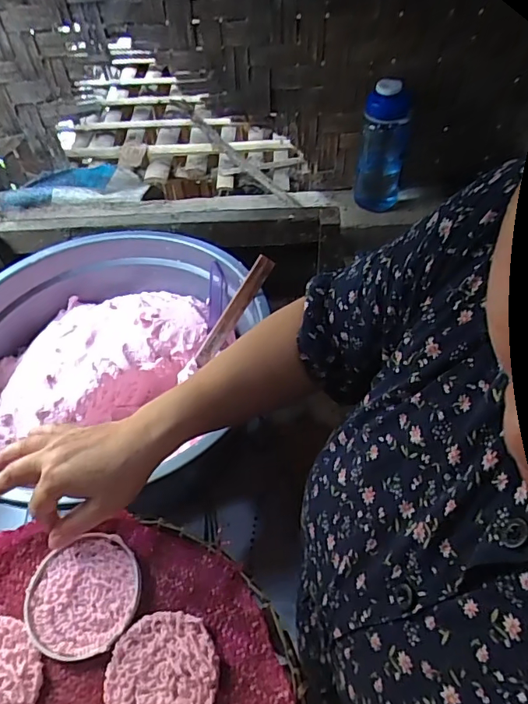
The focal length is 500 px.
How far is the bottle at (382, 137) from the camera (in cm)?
78.6
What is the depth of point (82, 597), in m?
0.380
